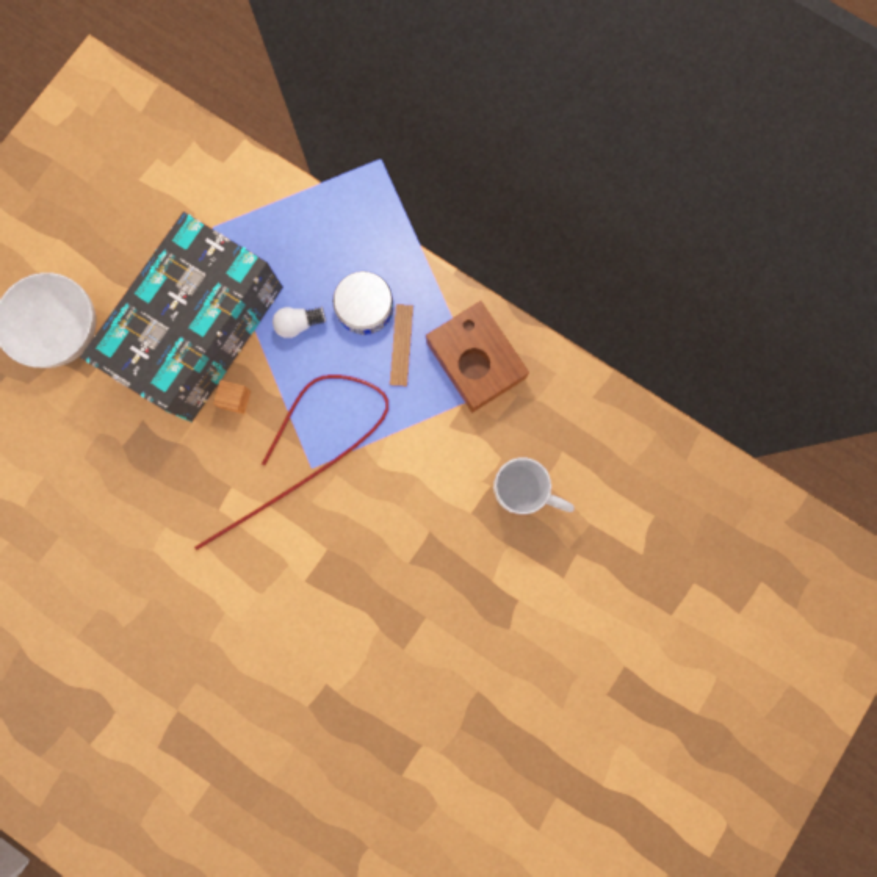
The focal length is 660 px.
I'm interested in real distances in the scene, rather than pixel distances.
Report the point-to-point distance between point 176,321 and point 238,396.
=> 12.6 centimeters
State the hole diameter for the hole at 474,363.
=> 4.5 centimeters
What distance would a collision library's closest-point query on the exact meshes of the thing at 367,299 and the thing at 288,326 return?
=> 1.5 centimeters
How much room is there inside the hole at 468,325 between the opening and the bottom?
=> 1.1 centimeters
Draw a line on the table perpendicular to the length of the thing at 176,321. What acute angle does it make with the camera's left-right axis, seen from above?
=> 31 deg
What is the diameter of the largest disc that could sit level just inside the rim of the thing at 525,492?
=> 6.9 centimeters
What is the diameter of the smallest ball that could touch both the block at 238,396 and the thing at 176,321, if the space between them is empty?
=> 1.2 centimeters
